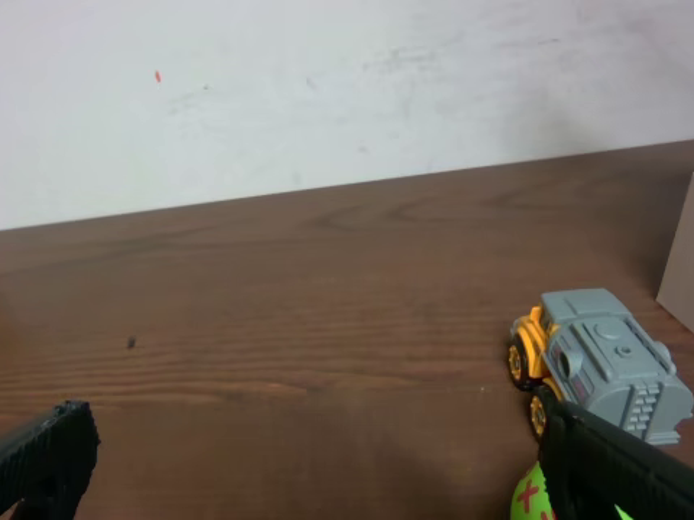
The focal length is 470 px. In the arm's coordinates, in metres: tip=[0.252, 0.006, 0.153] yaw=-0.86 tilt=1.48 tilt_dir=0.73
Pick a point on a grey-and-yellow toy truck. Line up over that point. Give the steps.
Grey-and-yellow toy truck: pixel (587, 360)
Where the gripper would land: below the picture
Gap right in the picture ~ 0.123 m
Gap up in the picture ~ 0.106 m
Picture right, in the arm's axes = (cos(yaw), sin(yaw)) = (cos(-0.86), sin(-0.86)) = (0.652, -0.758)
Picture up, in the arm's axes = (-sin(yaw), cos(yaw)) = (0.758, 0.652)
Move = gap right * picture right + gap up * picture up = 0.123 * (0.652, -0.758) + 0.106 * (0.758, 0.652) = (0.161, -0.024) m
Goal = tip + move = (0.252, 0.006) + (0.161, -0.024) = (0.413, -0.018) m
Length of the move = sqrt(0.161**2 + (-0.024)**2) = 0.163 m
Lined up to begin with (within 0.02 m)? 0.163 >= 0.02, so no
